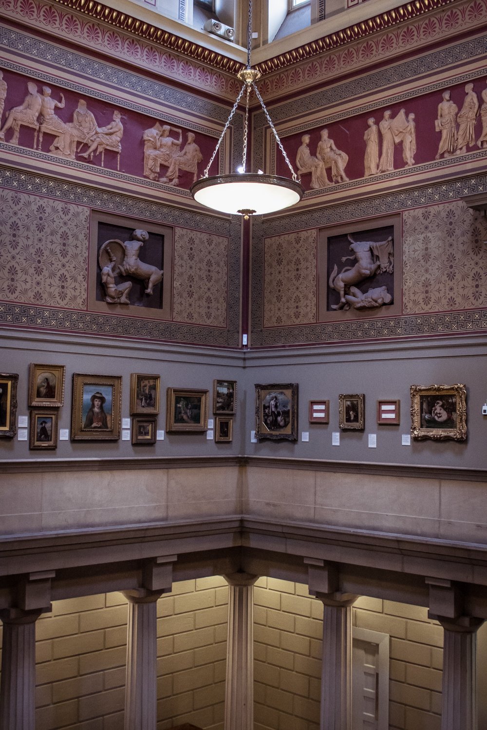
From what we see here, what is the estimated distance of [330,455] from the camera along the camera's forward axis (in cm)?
1036

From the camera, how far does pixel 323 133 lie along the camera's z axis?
1097 cm

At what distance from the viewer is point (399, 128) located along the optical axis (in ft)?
33.1

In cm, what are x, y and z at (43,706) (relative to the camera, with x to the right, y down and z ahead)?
(-296, 506, 1074)

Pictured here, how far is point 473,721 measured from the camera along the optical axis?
8688 mm

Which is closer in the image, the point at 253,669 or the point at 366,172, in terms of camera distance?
the point at 366,172

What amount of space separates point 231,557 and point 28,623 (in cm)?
336

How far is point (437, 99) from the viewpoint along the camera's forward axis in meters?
9.75

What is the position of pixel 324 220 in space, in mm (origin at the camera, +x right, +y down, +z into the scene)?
(1205, -2167, 10859)

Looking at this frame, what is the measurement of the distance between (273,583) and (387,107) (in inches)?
316

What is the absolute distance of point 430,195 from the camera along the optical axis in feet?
31.7

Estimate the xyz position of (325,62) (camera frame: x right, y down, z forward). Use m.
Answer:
(1.23, -4.56, 10.92)

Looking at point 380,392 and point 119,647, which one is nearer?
point 380,392

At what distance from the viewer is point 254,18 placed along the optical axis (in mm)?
12047

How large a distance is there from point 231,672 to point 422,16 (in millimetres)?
9807

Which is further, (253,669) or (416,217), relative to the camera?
(253,669)

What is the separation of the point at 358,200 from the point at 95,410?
4754 mm

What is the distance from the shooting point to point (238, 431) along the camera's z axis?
1148 centimetres

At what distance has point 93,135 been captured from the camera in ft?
33.2

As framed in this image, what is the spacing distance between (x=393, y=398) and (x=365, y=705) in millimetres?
4944

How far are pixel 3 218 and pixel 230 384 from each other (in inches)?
166
